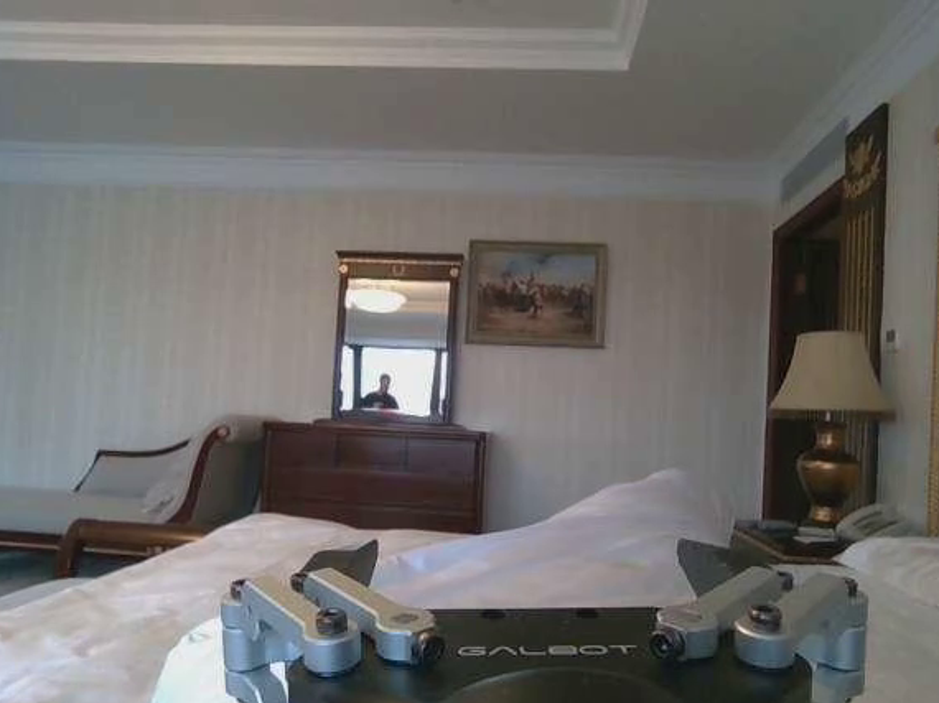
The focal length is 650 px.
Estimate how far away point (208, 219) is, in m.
3.826
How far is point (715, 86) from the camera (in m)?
2.901
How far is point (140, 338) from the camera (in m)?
3.823
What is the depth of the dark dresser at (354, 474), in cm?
332.4
